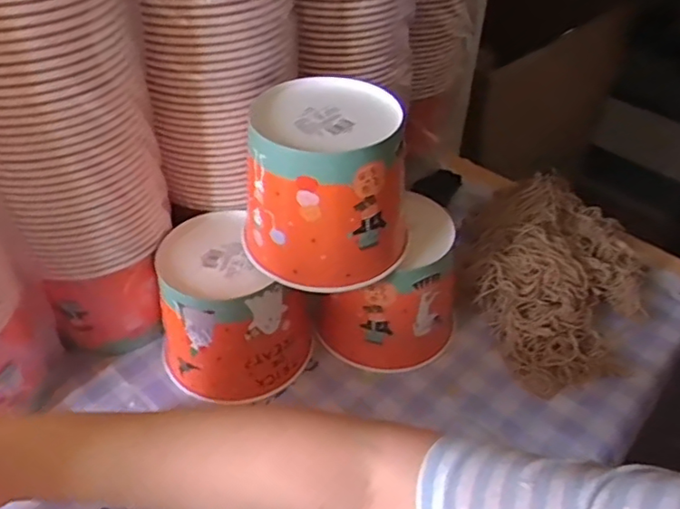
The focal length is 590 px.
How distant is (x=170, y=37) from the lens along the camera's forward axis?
49.7cm

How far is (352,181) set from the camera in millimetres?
473

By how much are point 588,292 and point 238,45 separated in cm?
48.0

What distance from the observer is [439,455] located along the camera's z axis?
33.3 centimetres

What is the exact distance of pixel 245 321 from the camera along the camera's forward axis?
1.793ft

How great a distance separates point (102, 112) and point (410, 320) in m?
0.340

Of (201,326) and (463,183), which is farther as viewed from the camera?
(463,183)

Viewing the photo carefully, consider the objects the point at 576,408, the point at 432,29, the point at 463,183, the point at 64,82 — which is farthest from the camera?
the point at 463,183

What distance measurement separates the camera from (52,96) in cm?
43.3

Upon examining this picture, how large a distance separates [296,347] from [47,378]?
0.811 feet

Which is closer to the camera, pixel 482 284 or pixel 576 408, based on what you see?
pixel 576 408

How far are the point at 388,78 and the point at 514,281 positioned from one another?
27.6 cm

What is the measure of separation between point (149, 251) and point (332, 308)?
0.190 metres

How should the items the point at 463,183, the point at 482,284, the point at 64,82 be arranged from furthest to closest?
1. the point at 463,183
2. the point at 482,284
3. the point at 64,82

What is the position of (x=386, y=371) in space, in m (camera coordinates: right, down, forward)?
(0.050, 0.125, 0.632)

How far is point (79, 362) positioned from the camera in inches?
24.65

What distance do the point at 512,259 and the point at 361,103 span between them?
0.284 m

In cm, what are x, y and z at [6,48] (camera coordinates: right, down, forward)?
(-22.6, -14.0, 40.2)

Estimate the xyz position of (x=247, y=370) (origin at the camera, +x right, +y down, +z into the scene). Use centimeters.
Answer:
(-9.2, 11.5, 58.6)

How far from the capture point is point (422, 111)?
2.702 feet

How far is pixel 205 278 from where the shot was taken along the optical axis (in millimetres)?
556

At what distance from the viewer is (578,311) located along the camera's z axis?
2.220 feet

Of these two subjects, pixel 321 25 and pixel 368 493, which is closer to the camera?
pixel 368 493
